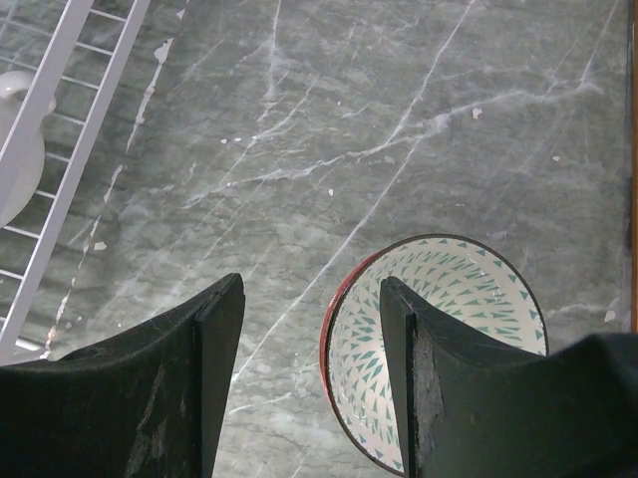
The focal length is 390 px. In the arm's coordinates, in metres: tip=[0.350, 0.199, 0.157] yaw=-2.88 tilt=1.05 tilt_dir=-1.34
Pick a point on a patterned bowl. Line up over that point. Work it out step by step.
Patterned bowl: pixel (464, 278)
Where the gripper would land: (313, 291)
Offset right in the picture ≈ 0.081 m
Offset up in the picture ≈ 0.005 m
Picture right, in the arm's axes = (cos(yaw), sin(yaw)) = (cos(-2.88), sin(-2.88)) = (-0.966, -0.259)
Picture up, in the arm's axes = (-sin(yaw), cos(yaw)) = (0.259, -0.966)
Move = offset right × picture right + offset up × picture up = 0.081 × (-0.966, -0.259) + 0.005 × (0.259, -0.966) = (-0.077, -0.026) m
New position = tip + move = (0.350, 0.199) + (-0.077, -0.026) = (0.273, 0.173) m
Length of the move = √((-0.077)² + (-0.026)²) = 0.081 m
Lined up before moving (within 0.02 m)? 0.081 ≥ 0.02, so no
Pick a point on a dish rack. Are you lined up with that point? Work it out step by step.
Dish rack: pixel (63, 42)
Where the gripper would land: (313, 291)
Offset right in the picture ≈ -0.135 m
Offset up in the picture ≈ 0.127 m
Picture right, in the arm's axes = (cos(yaw), sin(yaw)) = (cos(-2.88), sin(-2.88)) = (-0.966, -0.259)
Picture up, in the arm's axes = (-sin(yaw), cos(yaw)) = (0.259, -0.966)
Move = offset right × picture right + offset up × picture up = -0.135 × (-0.966, -0.259) + 0.127 × (0.259, -0.966) = (0.163, -0.088) m
New position = tip + move = (0.350, 0.199) + (0.163, -0.088) = (0.513, 0.111) m
Length of the move = √(0.163² + (-0.088)²) = 0.185 m
Lined up (within 0.02 m)? 0.185 ≥ 0.02, so no
